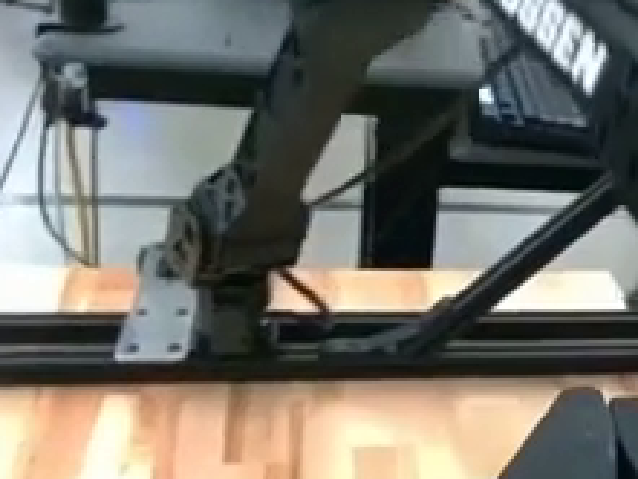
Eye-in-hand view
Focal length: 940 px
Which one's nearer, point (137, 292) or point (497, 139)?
point (137, 292)
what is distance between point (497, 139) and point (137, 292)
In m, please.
0.429m
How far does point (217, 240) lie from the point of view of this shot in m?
0.687m
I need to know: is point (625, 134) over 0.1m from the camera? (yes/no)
yes
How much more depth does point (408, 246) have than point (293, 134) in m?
0.534m
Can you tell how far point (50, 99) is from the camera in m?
1.074m
